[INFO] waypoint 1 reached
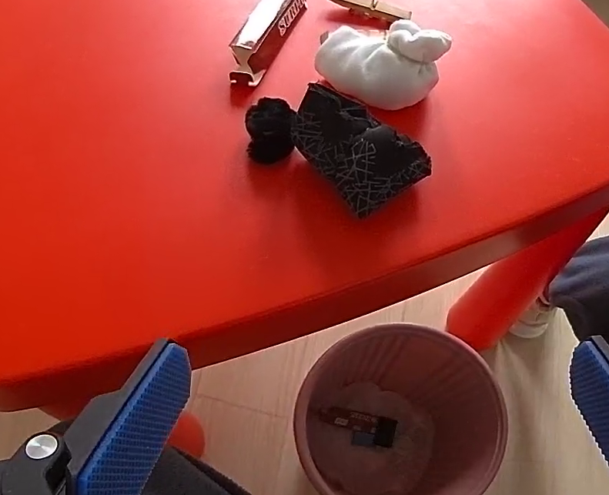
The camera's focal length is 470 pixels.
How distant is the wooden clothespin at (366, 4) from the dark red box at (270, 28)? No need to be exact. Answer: 7 centimetres
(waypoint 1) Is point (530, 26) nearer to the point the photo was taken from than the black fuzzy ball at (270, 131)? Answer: no
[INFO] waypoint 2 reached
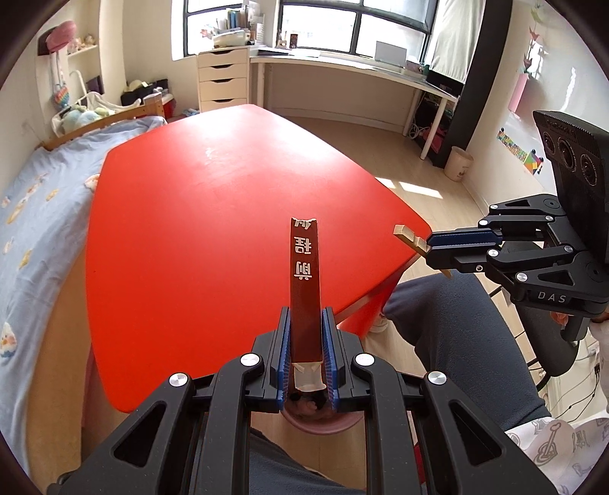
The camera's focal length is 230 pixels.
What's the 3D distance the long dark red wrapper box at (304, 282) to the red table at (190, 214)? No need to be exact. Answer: 27 centimetres
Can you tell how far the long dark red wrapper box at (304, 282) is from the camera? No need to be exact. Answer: 12 centimetres
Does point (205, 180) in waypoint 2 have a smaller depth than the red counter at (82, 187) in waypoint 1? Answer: no
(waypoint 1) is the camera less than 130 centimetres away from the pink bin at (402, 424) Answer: yes
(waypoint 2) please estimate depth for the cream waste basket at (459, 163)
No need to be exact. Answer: 133 centimetres
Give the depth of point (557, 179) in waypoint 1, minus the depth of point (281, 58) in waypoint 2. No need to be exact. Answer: -79 centimetres
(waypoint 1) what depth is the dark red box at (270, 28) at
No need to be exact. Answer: 25 centimetres
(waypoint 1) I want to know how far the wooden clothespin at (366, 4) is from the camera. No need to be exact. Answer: 28 centimetres
